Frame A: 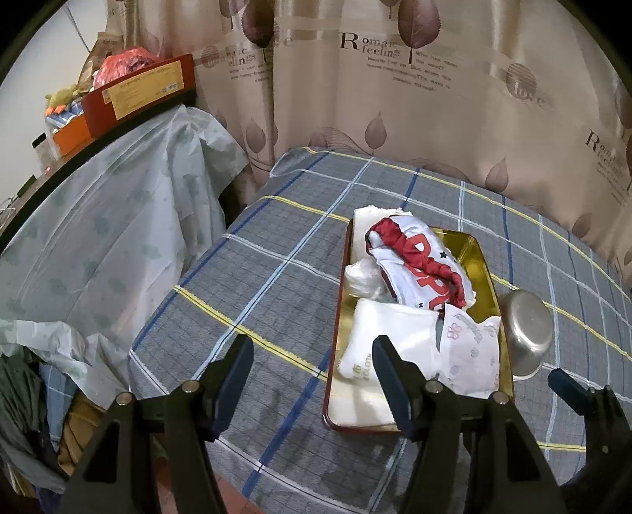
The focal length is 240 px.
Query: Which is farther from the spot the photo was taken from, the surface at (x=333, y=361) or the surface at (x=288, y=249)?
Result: the surface at (x=288, y=249)
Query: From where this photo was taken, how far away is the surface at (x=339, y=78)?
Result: 39.9cm
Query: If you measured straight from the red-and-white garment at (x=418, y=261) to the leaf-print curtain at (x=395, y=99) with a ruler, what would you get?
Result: 38.6cm
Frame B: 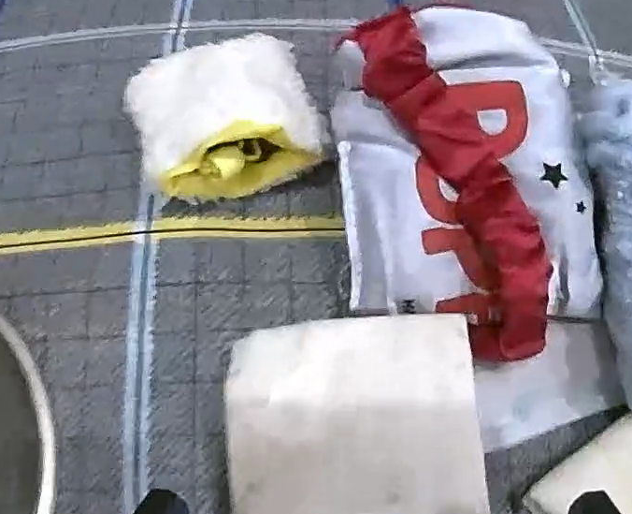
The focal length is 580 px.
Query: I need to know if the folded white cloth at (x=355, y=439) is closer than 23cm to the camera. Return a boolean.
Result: true
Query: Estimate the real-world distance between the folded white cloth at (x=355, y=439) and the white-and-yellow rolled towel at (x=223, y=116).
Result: 10.5cm
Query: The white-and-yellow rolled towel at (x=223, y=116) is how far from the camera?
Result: 17.6cm
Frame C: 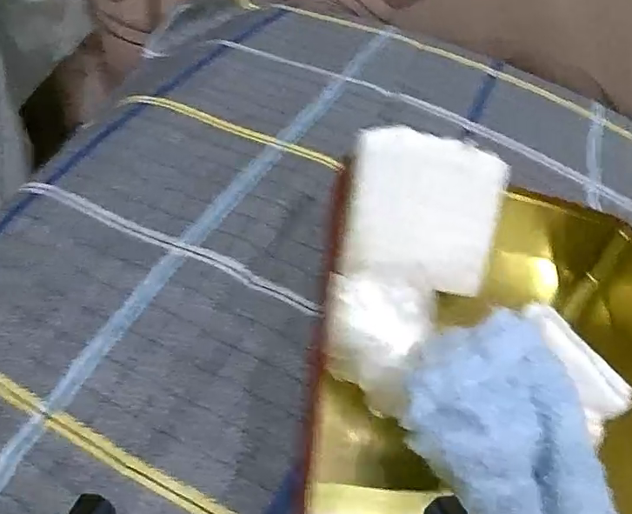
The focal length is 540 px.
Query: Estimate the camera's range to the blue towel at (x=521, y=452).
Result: 16.0cm
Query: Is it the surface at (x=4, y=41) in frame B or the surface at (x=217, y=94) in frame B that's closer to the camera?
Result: the surface at (x=217, y=94) in frame B
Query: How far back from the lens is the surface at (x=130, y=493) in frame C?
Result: 18.4cm
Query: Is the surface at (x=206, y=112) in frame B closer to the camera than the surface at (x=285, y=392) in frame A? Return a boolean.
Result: true
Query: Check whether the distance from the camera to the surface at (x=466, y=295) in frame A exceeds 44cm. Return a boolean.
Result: false
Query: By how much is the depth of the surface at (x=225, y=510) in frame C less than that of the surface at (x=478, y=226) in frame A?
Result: 16.5cm
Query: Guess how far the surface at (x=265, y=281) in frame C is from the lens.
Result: 26.5cm
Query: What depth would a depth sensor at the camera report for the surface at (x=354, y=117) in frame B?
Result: 18.5cm
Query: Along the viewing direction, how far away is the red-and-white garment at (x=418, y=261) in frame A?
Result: 21.5cm
